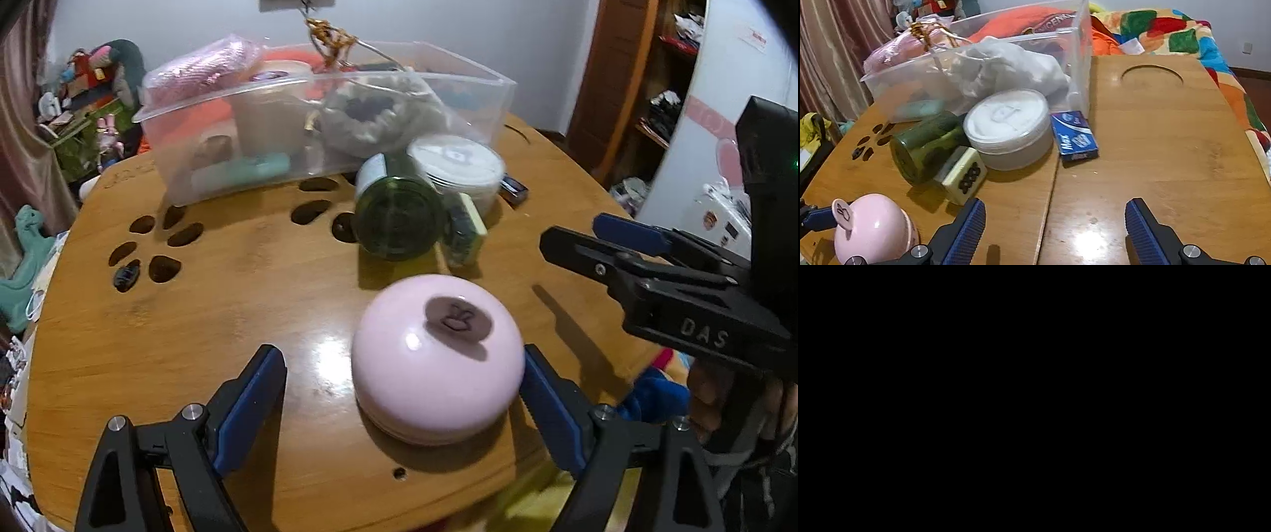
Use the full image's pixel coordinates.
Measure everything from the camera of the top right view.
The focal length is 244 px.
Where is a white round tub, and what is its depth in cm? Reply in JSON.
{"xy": [1008, 128], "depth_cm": 16.2}
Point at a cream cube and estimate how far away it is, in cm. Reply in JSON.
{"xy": [963, 173], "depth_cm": 15.0}
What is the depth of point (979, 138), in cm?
16.0
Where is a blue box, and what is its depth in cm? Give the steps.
Position in the image: (1073, 140)
Opposite edges: (1056, 141), (1091, 131)
Span in the image = sqrt((1091 - 1056)^2 + (141 - 131)^2) = 36 px
Physical span: about 2.8 cm
Depth = focal length * physical span / span in the image = 244 * 2.8 / 36 = 19.0 cm
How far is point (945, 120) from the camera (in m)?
0.172
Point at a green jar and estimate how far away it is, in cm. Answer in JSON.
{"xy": [924, 148], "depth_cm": 14.9}
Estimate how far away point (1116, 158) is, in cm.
16.7
